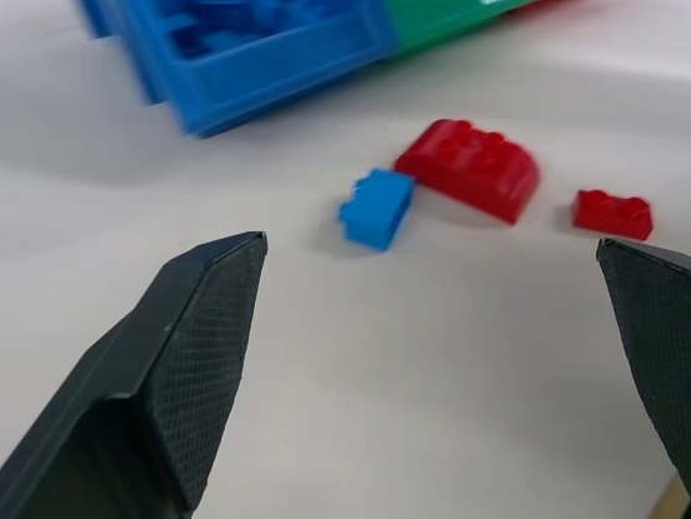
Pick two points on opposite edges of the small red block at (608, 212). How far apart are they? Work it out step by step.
Real span: about 3.2 cm
Edges: (573, 206), (652, 221)
Apparent span = sqrt((652 - 573)^2 + (221 - 206)^2) = 80 px
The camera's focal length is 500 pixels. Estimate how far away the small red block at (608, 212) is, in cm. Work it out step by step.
Distance = focal length * real span / apparent span = 500 * 3.2 / 80 = 20.0 cm
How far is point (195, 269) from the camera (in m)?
0.074
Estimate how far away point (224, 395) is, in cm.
7.8
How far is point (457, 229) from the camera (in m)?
0.215
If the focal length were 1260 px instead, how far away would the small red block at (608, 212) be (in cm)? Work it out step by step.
Distance = focal length * real span / apparent span = 1260 * 3.2 / 80 = 50.4 cm
